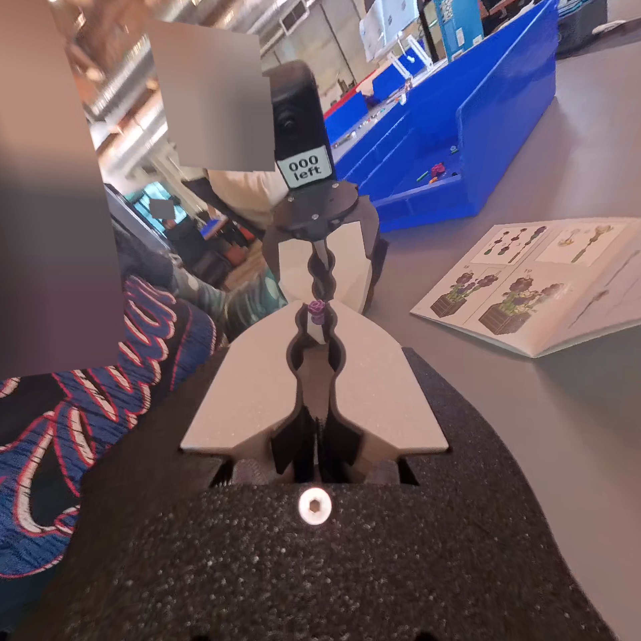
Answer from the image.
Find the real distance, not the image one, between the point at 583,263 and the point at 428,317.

10.0 cm

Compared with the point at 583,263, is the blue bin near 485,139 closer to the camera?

no

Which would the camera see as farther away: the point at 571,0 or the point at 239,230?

the point at 239,230

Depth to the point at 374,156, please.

43.8 cm

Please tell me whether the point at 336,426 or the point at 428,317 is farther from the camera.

the point at 428,317

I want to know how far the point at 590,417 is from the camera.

12.5 cm

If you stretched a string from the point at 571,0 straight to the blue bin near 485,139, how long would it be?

43.6 cm

